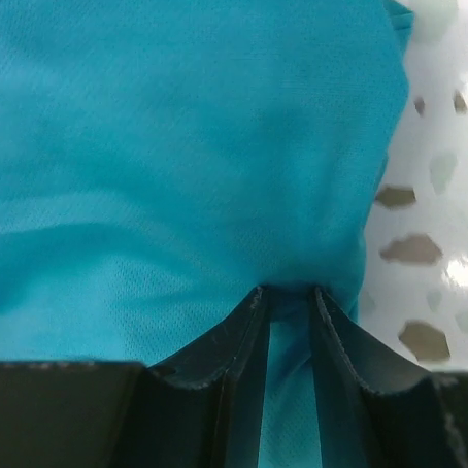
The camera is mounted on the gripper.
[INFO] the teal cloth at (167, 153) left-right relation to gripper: left
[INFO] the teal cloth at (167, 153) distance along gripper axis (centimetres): 3.7
